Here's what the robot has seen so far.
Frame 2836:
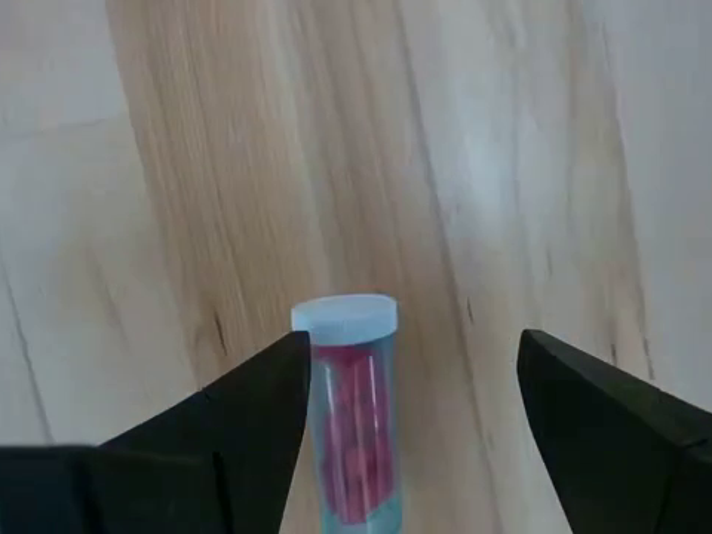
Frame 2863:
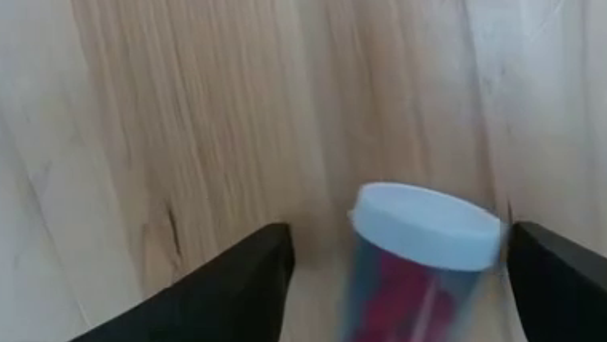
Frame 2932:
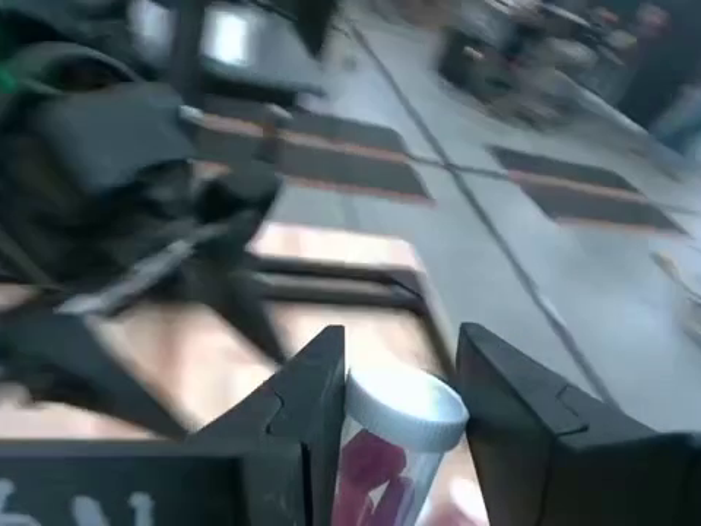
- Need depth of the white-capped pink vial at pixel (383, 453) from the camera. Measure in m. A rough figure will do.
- 0.09 m
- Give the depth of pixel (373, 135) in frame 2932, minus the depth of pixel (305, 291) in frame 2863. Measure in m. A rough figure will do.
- 3.42 m
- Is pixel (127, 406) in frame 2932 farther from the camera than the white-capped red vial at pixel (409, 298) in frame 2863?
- yes
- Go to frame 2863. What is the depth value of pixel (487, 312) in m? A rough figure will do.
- 0.10 m
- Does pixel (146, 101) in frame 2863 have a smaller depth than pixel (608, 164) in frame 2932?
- yes
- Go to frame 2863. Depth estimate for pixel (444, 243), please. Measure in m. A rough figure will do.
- 0.10 m
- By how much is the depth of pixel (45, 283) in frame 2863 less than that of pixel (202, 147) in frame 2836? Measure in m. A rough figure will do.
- 0.03 m
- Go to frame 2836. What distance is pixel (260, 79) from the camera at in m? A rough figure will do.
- 0.13 m
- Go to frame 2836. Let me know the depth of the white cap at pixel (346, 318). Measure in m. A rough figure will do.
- 0.11 m
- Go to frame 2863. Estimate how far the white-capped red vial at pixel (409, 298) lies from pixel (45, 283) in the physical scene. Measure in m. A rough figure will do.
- 0.07 m
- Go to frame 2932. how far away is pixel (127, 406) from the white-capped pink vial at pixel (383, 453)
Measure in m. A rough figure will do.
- 0.14 m
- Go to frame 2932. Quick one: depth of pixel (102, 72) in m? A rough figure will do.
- 0.21 m
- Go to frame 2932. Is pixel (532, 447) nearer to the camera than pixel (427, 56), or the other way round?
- pixel (532, 447)
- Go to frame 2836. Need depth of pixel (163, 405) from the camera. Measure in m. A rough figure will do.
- 0.14 m
